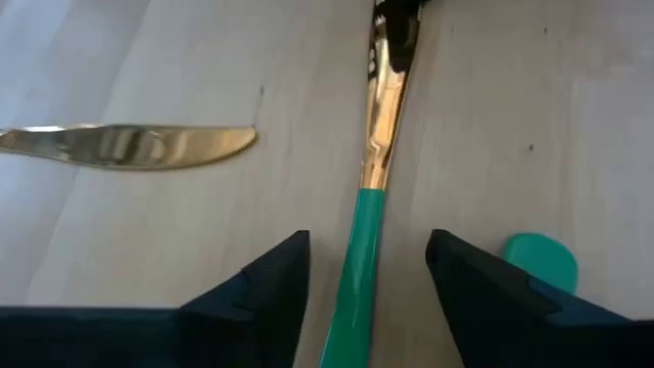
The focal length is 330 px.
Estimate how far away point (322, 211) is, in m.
0.095
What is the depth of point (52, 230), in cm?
11.7
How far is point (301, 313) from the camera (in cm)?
9.4
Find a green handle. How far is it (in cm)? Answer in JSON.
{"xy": [345, 352], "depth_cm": 8.6}
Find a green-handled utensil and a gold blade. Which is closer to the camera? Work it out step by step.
Green-handled utensil: at (382, 86), depth ≈ 9.7 cm
Gold blade: at (117, 147), depth ≈ 11.8 cm
Depths: 9.7 < 11.8
Closer: green-handled utensil
